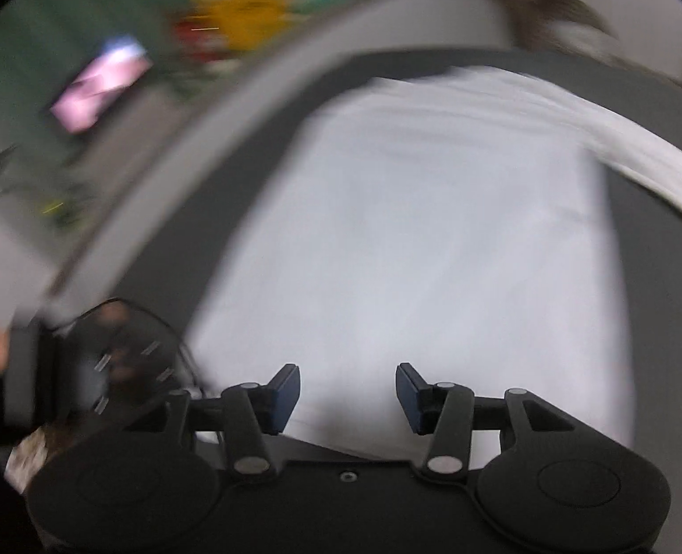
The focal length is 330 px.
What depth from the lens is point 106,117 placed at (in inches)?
21.78

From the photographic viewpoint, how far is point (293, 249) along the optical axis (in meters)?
0.341

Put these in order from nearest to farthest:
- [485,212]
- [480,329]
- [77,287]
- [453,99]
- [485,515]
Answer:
[485,515]
[480,329]
[485,212]
[453,99]
[77,287]

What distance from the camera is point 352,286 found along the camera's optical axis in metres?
0.272

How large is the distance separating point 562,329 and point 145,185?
33.29 inches

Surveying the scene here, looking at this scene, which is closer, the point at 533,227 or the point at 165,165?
the point at 533,227

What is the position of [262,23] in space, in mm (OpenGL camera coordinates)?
(-296, 960, -951)

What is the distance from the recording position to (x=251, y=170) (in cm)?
51.6

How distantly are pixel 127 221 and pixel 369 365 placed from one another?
735mm

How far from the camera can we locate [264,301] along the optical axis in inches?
12.43

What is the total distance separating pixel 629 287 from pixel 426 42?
125.1 cm

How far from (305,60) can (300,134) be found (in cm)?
49.1

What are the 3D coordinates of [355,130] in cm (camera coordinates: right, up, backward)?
(2.0, 20.5, -43.0)

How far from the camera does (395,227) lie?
28.9 centimetres

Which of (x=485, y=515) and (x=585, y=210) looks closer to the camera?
(x=485, y=515)

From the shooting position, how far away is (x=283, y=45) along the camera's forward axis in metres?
0.751

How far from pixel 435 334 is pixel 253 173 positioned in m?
0.416

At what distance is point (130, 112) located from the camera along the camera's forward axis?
1.897 feet

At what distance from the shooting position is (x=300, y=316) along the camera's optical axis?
281 millimetres

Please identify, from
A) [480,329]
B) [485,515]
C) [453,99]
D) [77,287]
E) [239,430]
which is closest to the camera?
[485,515]

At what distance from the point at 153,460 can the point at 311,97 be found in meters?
0.697

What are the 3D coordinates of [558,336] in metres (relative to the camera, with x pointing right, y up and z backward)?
(0.134, -0.035, -0.169)

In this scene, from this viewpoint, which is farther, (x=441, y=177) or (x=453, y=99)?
(x=453, y=99)
